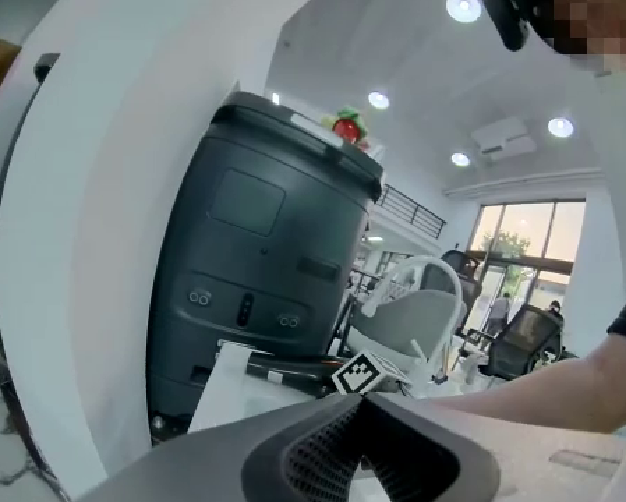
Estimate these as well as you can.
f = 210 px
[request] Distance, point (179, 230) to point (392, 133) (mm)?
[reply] The distance is about 6289 millimetres.
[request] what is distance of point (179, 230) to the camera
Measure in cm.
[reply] Depth: 50.3 centimetres.
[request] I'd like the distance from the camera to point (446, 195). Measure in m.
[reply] It's roughly 6.029 metres from the lens.
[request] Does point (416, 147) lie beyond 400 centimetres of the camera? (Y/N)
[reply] Y
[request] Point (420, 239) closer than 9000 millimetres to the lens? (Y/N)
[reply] Y
